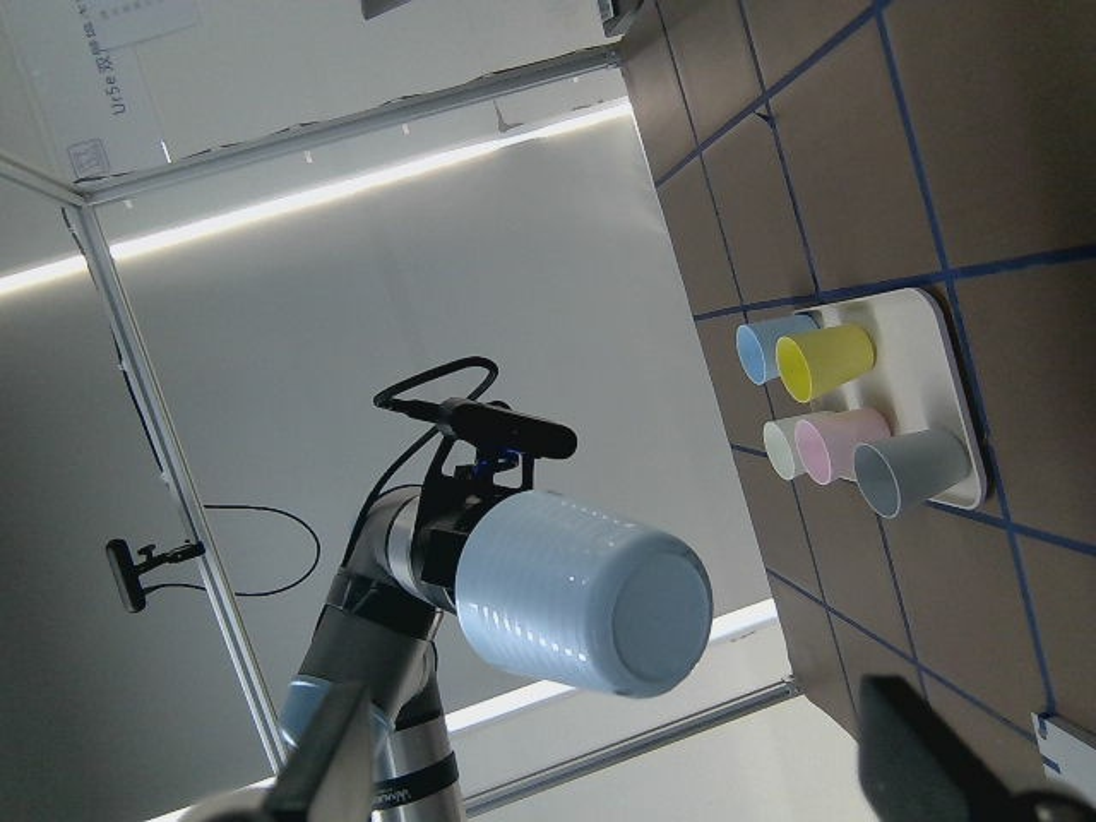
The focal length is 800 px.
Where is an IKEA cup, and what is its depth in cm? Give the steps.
Pixel: (819, 360)
Edges: (782, 376), (866, 334)
Apparent size = √((866 - 782)² + (376 - 334)²) = 94 px
Real size ≈ 9.9 cm
Depth = focal length × real size / apparent size = 800 × 9.9 / 94 = 84.3 cm
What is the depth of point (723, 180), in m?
1.111
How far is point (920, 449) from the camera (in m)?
0.753
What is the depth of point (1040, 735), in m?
0.771
